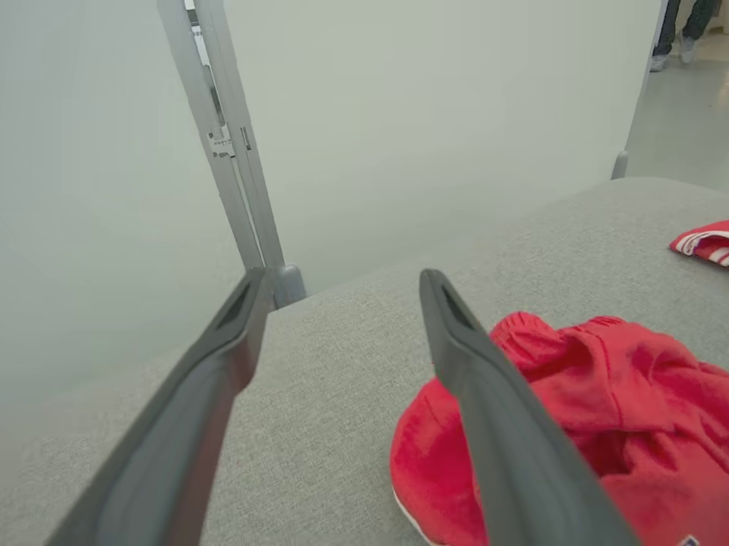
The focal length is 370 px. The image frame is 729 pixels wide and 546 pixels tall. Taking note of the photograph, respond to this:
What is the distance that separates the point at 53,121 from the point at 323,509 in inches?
21.48

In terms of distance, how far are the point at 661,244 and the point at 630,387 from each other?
0.368 metres

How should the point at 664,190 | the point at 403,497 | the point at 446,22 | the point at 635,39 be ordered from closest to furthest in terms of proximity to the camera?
the point at 403,497 → the point at 664,190 → the point at 446,22 → the point at 635,39

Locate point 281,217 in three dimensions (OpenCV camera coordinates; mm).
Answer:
(-149, -100, 650)

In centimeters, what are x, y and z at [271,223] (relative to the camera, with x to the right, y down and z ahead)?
(-16.7, -9.0, 64.9)

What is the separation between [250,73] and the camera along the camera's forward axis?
1.696 feet

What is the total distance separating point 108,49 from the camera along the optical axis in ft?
1.390

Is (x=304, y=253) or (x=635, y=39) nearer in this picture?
(x=304, y=253)

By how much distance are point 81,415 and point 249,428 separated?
0.165 metres

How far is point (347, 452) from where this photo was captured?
0.258m

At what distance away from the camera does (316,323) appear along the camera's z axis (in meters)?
0.380

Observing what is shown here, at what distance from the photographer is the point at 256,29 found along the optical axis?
49.3cm

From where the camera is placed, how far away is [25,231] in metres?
0.469

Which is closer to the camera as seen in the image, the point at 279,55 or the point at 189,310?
the point at 279,55

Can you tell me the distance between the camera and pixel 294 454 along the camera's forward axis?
25.8 cm

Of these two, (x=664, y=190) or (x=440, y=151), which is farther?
(x=440, y=151)

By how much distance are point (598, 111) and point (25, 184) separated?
113.1 centimetres

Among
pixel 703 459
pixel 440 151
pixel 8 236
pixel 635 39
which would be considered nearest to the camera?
pixel 703 459

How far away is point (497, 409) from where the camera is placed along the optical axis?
0.227ft

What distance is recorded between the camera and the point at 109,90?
44.4 cm

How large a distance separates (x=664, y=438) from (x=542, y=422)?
12.8cm

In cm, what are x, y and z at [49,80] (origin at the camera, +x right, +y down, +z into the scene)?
(-39.0, -24.0, 40.8)

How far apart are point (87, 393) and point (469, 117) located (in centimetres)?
75.0
